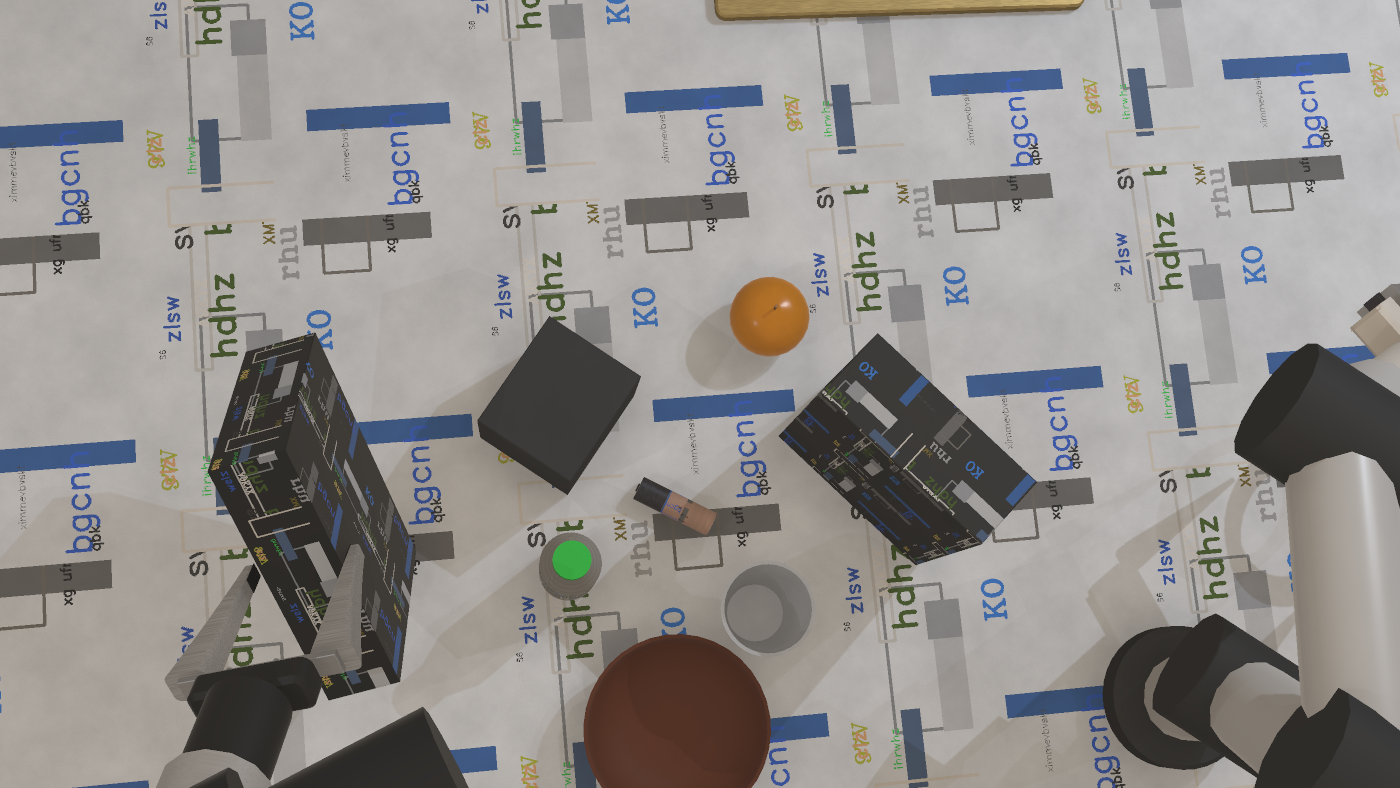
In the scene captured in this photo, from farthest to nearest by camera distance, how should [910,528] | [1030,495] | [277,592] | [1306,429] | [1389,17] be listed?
[1389,17] → [1030,495] → [910,528] → [277,592] → [1306,429]

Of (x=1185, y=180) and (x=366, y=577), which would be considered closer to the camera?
(x=366, y=577)

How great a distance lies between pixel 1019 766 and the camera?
142.6 cm

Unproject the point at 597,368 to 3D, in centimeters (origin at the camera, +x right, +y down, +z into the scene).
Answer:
(-8.3, -2.1, 135.2)

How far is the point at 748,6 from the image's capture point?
4.946 feet

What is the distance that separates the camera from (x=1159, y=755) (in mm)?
1405

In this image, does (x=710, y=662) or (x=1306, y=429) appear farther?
(x=710, y=662)

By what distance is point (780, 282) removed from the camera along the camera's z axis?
142.3cm

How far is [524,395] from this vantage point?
4.402ft

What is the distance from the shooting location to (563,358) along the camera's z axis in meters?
1.35

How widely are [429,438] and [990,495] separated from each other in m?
0.48

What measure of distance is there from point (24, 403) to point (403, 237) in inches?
13.50

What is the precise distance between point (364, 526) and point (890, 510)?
420 mm

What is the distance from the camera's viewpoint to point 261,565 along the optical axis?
1.19 metres

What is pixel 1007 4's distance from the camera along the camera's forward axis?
1533 mm

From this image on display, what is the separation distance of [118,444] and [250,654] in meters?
0.21

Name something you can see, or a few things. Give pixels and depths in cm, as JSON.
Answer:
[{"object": "box", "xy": [314, 504], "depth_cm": 116.5}, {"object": "bottle", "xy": [569, 566], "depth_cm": 128.9}]

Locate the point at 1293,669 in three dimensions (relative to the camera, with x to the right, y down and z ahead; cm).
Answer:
(45.5, 21.1, 128.1)
